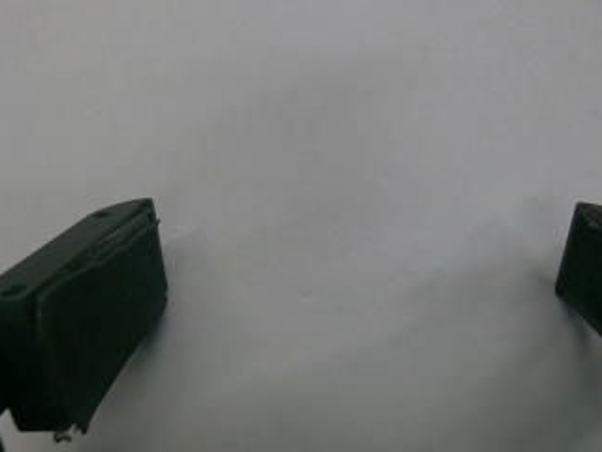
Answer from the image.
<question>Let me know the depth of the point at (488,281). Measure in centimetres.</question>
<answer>Approx. 12.1 centimeters.</answer>
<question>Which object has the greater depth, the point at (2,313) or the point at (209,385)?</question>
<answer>The point at (209,385).</answer>
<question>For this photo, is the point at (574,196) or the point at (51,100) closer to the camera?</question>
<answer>The point at (574,196).</answer>
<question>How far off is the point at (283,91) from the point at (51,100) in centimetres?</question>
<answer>Approx. 7.8 centimeters.</answer>
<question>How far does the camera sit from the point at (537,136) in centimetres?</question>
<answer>Approx. 13.1 centimeters.</answer>
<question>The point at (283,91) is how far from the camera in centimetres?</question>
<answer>Approx. 14.1 centimeters.</answer>
